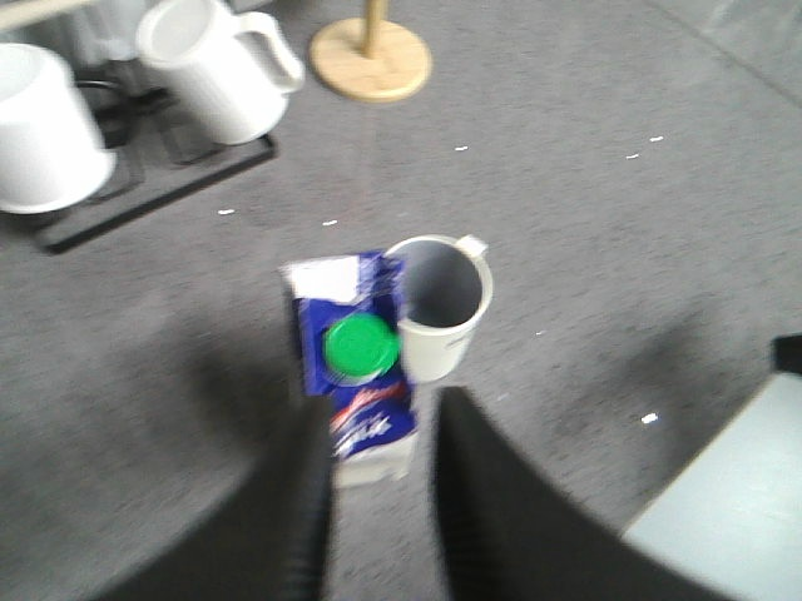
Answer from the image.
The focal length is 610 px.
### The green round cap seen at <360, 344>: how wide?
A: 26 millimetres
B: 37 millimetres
B

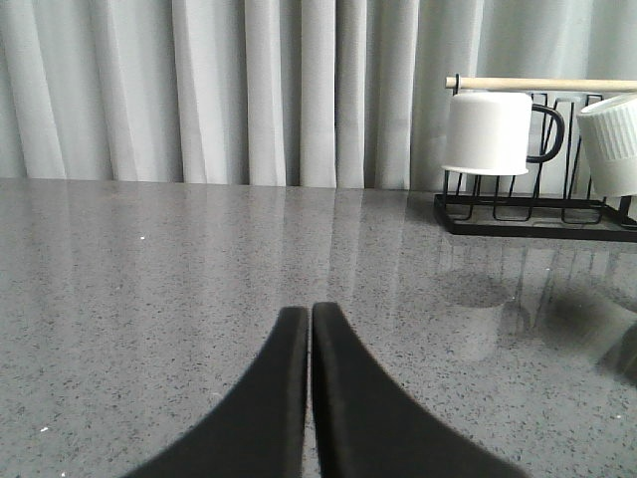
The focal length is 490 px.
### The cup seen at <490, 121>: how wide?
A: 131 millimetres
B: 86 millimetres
B

